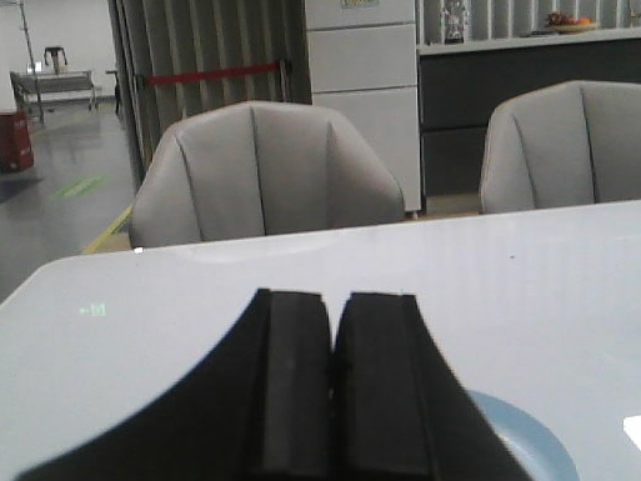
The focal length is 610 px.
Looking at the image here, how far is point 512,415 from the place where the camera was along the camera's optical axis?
433 mm

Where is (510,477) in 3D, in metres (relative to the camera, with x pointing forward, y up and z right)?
(0.072, -0.027, 0.022)

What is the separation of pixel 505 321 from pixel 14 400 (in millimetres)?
445

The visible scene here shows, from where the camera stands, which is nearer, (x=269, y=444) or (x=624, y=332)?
(x=269, y=444)

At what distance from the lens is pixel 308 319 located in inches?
4.17

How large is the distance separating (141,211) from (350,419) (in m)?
1.02

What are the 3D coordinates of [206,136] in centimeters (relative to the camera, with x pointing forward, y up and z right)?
(114.5, 19.5, -21.3)

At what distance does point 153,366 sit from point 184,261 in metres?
0.29

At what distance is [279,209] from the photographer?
1.17m

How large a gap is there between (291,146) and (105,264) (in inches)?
17.19

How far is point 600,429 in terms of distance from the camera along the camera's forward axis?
0.43 m

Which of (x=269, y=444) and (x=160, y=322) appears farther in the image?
(x=160, y=322)

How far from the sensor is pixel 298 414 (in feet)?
0.27

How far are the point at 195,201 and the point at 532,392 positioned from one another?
0.77 metres

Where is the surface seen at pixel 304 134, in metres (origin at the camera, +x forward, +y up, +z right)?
(1.159, 0.203, -0.031)

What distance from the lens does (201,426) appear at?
76 millimetres

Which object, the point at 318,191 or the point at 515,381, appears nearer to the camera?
the point at 515,381

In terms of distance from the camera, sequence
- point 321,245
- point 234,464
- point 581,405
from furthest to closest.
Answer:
point 321,245 → point 581,405 → point 234,464

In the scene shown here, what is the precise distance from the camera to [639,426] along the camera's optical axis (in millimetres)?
431

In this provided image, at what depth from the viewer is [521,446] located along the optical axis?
423 mm

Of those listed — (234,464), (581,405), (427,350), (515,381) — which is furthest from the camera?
(515,381)

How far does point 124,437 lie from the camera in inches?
2.89
